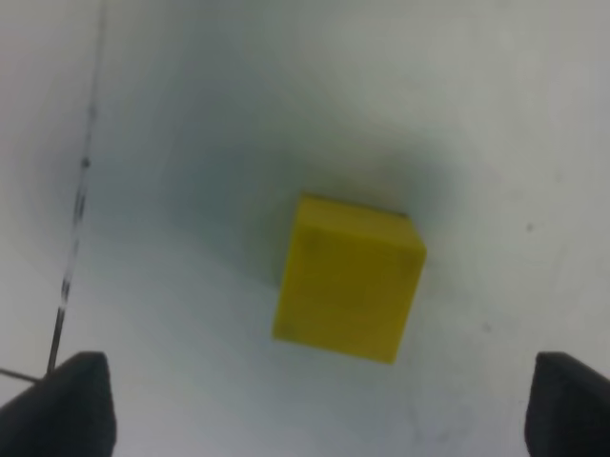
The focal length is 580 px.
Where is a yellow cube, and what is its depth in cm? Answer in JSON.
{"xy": [349, 280], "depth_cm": 14.9}
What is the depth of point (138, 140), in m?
0.172
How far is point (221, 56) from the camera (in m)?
0.164
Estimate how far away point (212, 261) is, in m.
0.180
